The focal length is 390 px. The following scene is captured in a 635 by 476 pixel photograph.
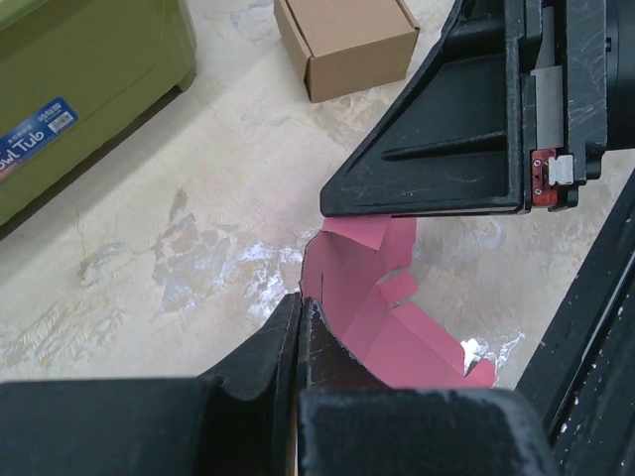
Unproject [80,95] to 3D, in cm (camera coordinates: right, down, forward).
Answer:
(-19.2, -11.5, 30.3)

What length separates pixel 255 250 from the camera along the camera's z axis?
345 millimetres

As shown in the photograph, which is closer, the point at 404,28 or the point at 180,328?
the point at 180,328

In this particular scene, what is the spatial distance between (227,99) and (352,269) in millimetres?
273

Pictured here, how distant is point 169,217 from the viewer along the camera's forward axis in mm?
355

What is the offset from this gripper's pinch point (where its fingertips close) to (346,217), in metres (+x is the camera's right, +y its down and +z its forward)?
(0.018, -0.035, 0.020)

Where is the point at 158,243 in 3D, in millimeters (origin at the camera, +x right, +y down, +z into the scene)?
(-149, 2, 346)

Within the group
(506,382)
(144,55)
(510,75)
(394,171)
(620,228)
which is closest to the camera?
(510,75)

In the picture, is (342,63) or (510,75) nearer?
(510,75)

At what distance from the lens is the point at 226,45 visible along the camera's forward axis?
43.3cm

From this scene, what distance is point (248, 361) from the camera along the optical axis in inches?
3.31

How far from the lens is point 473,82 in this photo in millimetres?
138

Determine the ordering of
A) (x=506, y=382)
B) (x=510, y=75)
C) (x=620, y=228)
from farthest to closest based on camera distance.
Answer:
(x=620, y=228) → (x=506, y=382) → (x=510, y=75)

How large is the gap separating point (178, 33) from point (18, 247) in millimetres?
241

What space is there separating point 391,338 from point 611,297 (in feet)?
0.666

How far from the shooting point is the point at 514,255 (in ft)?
1.137

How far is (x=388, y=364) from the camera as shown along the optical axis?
0.972 ft

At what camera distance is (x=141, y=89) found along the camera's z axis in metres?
0.350

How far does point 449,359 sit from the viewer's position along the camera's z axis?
1.007 ft

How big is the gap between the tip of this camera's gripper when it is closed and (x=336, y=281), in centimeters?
5.7

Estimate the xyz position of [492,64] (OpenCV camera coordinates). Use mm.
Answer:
(60, -62, 136)

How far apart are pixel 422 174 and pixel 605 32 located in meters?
0.067

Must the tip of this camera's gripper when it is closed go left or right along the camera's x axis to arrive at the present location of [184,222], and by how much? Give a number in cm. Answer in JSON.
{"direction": "left", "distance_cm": 12.0}

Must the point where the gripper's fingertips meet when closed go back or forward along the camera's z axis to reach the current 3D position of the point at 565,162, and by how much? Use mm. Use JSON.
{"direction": "back", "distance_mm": 31}

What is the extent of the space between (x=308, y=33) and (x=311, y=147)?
0.342ft

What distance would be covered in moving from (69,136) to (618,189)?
0.503 m

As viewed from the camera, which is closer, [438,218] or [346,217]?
[346,217]
